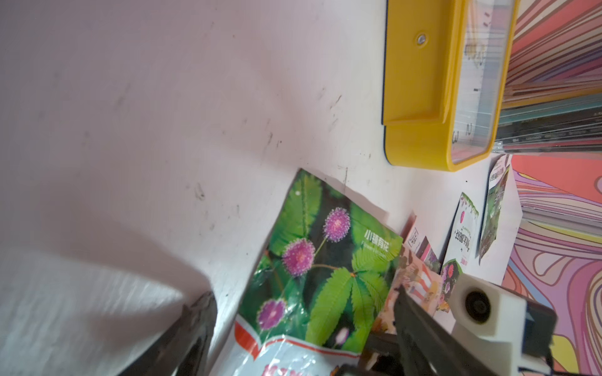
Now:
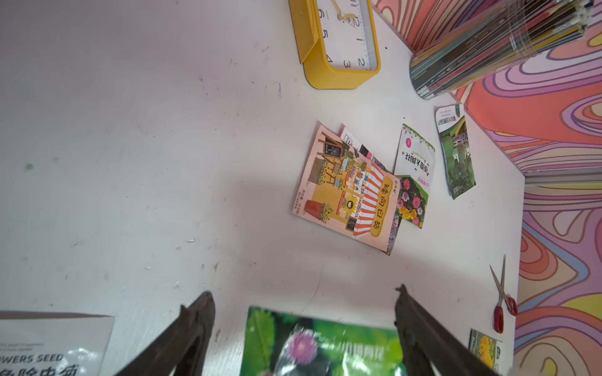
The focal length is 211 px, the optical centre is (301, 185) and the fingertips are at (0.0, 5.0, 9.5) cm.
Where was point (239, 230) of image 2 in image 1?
out of view
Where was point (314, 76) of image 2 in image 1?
[400, 152]
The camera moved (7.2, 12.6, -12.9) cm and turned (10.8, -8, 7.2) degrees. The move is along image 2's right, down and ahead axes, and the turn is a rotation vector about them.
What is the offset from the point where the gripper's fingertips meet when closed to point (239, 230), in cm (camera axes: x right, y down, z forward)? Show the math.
In image 1: out of view, so can't triangulate
Estimated depth ≈ 22.4 cm
Right of the camera ≈ -6.7 cm
Down from the camera ≈ 4.5 cm
From the fingertips = (right, down, depth) - fingertips = (-6.7, 4.5, 22.4) - (0.0, 5.0, 9.5) = (-6.7, -0.5, 12.9) cm
Between the fingers? no
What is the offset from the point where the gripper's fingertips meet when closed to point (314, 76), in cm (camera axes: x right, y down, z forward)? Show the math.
In image 1: (400, 152)
Lens distortion: small
With the camera's turn undone = (400, 152) rotated by (-10.8, 8, -7.2) degrees = (434, 176)
Parallax in x = 434 - 314 = 120 px
Pixels from centre = 434 - 301 = 133 px
Depth = (focal length × move right - pixels from centre × move ahead) / parallax = (211 × 7.2 - 133 × (-12.9)) / 120 = (1519.2 - (-1715.7)) / 120 = 3234.9 / 120 = 27.0 cm
Right of the camera ≈ 1.6 cm
Down from the camera ≈ -13.0 cm
From the fingertips = (right, down, depth) - fingertips = (1.6, -13.0, 27.0) - (0.0, 5.0, 9.5) = (1.6, -18.0, 17.5) cm
Between the fingers? no
